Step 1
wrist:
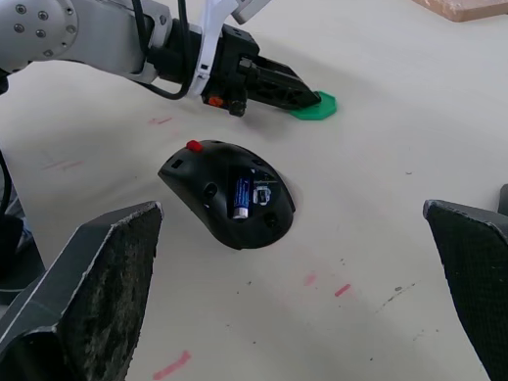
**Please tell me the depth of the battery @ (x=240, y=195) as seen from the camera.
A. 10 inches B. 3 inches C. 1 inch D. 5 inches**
A.

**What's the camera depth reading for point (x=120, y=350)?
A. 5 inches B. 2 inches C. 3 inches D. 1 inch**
C.

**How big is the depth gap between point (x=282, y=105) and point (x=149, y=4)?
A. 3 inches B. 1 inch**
A.

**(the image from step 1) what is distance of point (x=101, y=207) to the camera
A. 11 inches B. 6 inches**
A.

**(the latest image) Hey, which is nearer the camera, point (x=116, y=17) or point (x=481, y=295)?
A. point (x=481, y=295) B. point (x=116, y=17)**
A.

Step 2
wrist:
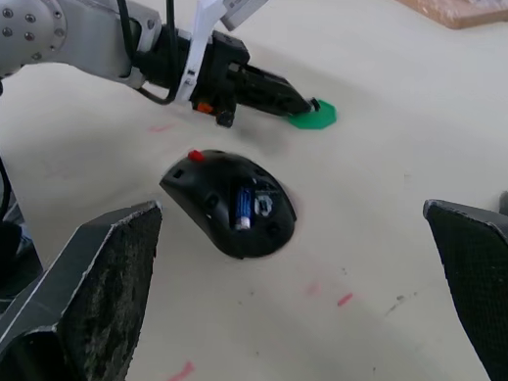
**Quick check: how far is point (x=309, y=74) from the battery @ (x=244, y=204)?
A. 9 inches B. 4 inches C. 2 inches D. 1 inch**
A.

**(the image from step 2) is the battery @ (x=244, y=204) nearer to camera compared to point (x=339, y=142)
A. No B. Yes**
B.

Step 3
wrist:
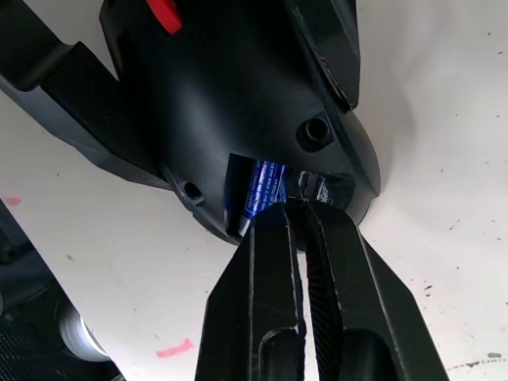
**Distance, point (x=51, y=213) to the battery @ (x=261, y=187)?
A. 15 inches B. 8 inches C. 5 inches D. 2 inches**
C.

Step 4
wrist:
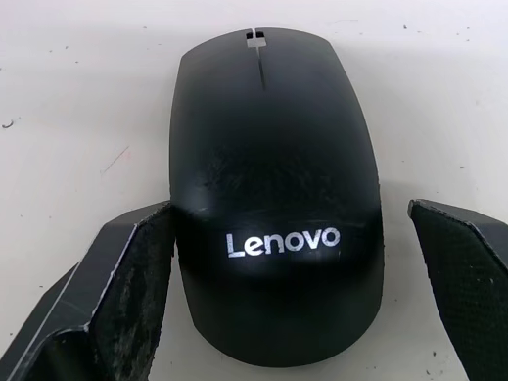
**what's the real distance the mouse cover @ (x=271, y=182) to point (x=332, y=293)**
1 inch

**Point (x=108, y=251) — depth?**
3 inches

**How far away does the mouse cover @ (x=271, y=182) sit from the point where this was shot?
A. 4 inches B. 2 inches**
A.

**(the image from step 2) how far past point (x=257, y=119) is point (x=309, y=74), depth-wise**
2 inches

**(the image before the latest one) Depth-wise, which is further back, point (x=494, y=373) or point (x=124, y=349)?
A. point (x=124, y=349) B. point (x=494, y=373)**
A.

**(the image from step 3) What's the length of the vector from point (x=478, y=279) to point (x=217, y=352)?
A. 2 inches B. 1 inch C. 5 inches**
C.

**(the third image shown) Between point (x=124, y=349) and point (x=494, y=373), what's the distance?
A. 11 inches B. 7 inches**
B.

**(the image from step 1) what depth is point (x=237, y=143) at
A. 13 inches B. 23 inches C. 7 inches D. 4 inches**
A.

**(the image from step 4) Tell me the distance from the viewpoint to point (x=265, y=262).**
3 inches

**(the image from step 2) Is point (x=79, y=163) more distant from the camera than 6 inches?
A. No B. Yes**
B.

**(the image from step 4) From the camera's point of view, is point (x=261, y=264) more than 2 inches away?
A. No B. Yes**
B.

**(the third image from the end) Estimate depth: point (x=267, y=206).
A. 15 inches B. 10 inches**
B.

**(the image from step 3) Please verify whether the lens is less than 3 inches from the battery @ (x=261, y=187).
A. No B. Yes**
A.

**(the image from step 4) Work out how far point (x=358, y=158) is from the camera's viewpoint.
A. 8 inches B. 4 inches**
B.

